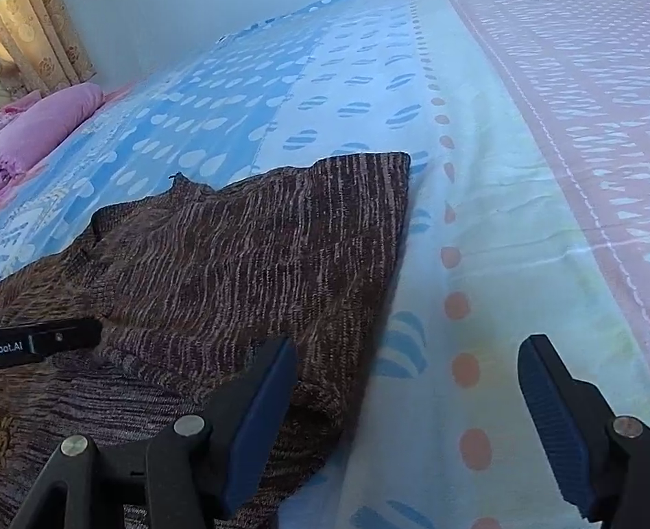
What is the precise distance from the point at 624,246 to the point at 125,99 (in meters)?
1.195

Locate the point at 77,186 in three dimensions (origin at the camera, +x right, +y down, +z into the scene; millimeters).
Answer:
(-372, -103, 539)

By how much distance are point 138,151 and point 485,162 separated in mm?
482

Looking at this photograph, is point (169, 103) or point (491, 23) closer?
point (491, 23)

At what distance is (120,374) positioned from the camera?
20.4 centimetres

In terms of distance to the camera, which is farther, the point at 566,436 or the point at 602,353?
the point at 602,353

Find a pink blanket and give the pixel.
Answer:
(24, 130)

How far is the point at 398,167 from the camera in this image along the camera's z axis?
0.802ft

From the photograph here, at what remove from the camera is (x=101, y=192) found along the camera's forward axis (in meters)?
0.476

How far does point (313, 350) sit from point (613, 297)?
0.122 m

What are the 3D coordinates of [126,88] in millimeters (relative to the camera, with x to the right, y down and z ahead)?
(-730, -589, 1279)

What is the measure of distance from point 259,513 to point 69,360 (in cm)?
17.8

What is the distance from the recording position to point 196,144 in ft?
1.447

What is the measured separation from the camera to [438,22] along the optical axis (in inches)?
20.05

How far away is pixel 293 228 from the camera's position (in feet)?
0.769

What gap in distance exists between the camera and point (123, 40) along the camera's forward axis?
78.56 inches

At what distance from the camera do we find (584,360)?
126mm

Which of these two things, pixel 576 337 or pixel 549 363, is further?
pixel 576 337
